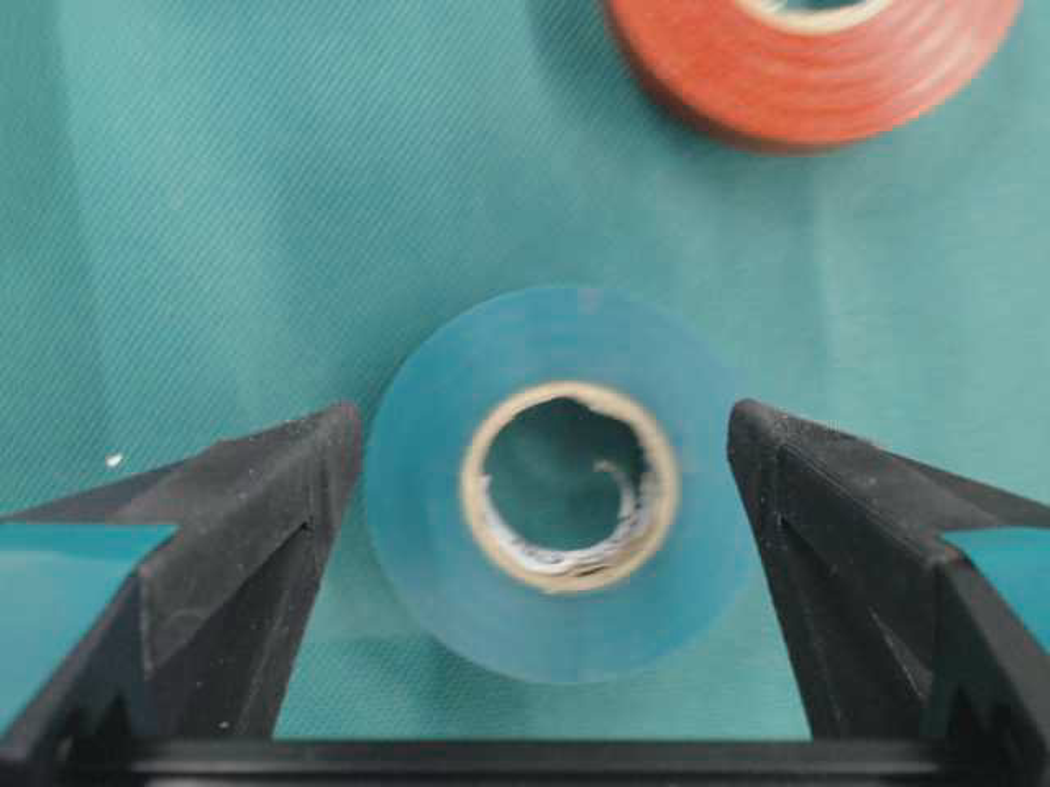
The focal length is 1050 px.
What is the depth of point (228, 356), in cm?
19.9
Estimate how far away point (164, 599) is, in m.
0.103
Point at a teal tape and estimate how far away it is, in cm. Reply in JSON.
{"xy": [560, 484], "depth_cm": 20.0}
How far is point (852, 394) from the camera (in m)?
0.201
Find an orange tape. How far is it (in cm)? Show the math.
Location: (812, 72)
Edges: (642, 75), (975, 75)
Apparent size = 975 − 642 = 333 px
Actual size ≈ 5.7 cm
Depth = focal length × actual size ÷ apparent size = 1050 × 5.7 ÷ 333 = 18.0 cm
